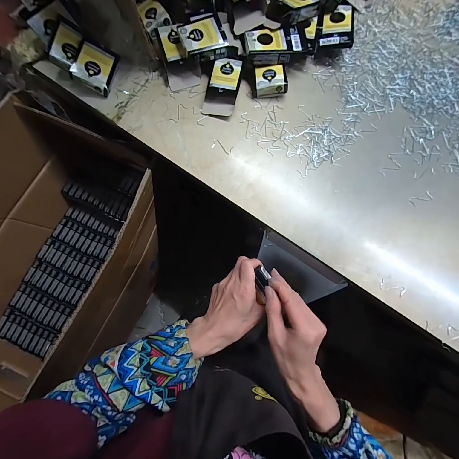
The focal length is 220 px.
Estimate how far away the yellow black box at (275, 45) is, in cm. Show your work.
Edge pixels: (244, 50), (307, 43)
Actual size ≈ 10.4 cm
Size in pixels = √((307 - 244)² + (50 - 43)²) = 63 px
Depth = focal length × actual size / size in pixels = 220 × 10.4 / 63 = 36.3 cm
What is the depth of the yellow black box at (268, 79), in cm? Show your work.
Edge pixels: (254, 81), (287, 81)
Actual size ≈ 5.7 cm
Size in pixels = 287 - 254 = 33 px
Depth = focal length × actual size / size in pixels = 220 × 5.7 / 33 = 38.0 cm
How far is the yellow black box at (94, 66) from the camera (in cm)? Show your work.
Edge pixels: (71, 64), (111, 84)
Actual size ≈ 7.3 cm
Size in pixels = √((111 - 71)² + (84 - 64)²) = 45 px
Depth = focal length × actual size / size in pixels = 220 × 7.3 / 45 = 35.7 cm
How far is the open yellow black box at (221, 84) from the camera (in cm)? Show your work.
Edge pixels: (230, 58), (215, 116)
Actual size ≈ 10.1 cm
Size in pixels = √((230 - 215)² + (116 - 58)²) = 60 px
Depth = focal length × actual size / size in pixels = 220 × 10.1 / 60 = 37.0 cm
